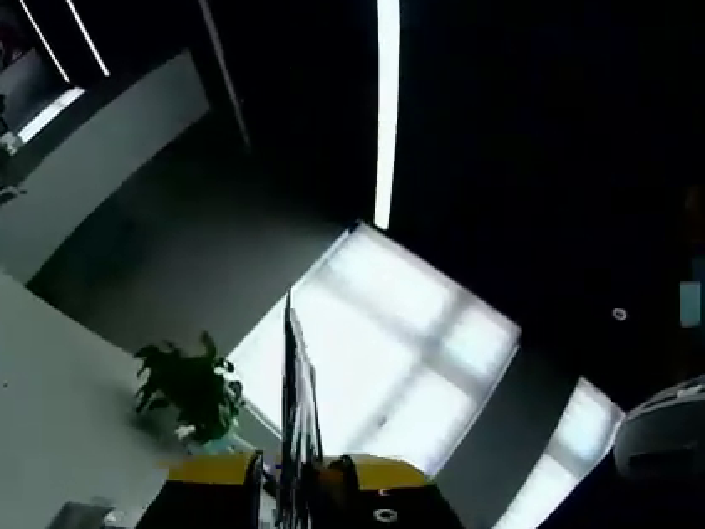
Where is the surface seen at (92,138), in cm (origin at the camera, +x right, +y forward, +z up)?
(-204.0, 217.7, 109.8)

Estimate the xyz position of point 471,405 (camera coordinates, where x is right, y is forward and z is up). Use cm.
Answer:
(92.1, 239.8, -102.3)

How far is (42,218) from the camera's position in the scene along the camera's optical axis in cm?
207.6

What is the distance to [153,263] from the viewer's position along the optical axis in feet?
9.334

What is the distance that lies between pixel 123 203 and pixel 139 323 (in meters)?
1.475

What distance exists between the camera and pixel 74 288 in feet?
8.727

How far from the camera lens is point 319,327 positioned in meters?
2.685

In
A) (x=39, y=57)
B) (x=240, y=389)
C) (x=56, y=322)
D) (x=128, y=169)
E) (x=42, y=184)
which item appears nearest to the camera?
(x=56, y=322)

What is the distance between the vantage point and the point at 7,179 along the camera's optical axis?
1776mm

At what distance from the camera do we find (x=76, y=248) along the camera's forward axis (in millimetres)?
2864

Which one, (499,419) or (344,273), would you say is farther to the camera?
(344,273)

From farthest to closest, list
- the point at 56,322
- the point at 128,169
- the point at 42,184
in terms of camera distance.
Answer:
the point at 128,169 > the point at 42,184 > the point at 56,322

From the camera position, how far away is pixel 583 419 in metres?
2.255

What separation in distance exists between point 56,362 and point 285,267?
2270mm

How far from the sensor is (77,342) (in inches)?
36.63

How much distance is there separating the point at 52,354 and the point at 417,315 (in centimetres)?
246.6

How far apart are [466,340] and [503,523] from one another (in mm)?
1459

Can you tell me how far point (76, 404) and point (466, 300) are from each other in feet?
8.980

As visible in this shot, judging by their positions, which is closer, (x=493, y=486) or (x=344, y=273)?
(x=493, y=486)

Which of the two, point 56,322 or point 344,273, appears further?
point 344,273

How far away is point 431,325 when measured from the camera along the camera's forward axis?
271.4 centimetres

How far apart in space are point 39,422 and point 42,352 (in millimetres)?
329

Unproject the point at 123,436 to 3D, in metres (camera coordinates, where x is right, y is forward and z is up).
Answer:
(-0.569, 0.679, -0.432)
